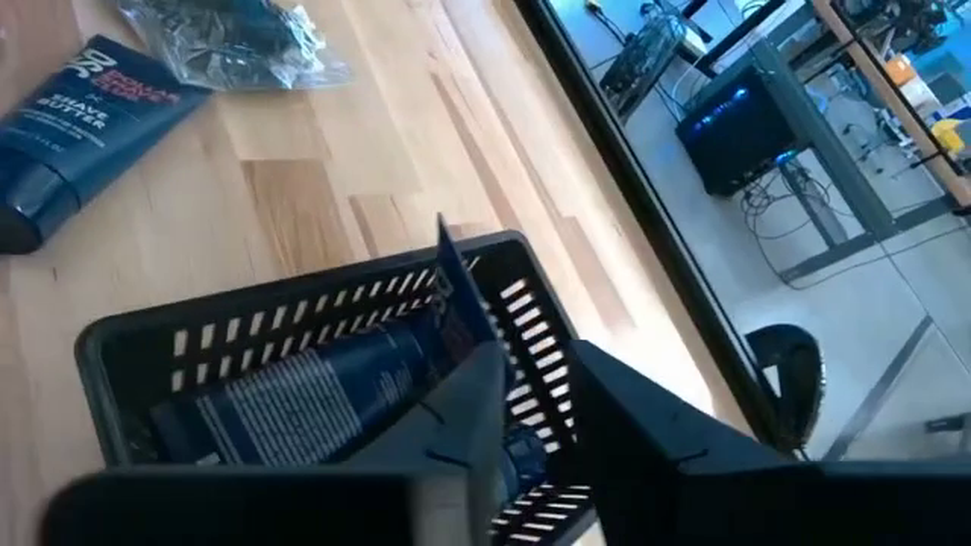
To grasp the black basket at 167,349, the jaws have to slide left.
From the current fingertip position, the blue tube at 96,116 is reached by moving 14.9 cm to the left, 4.7 cm up and 8.0 cm forward.
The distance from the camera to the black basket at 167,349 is 12.9 cm.
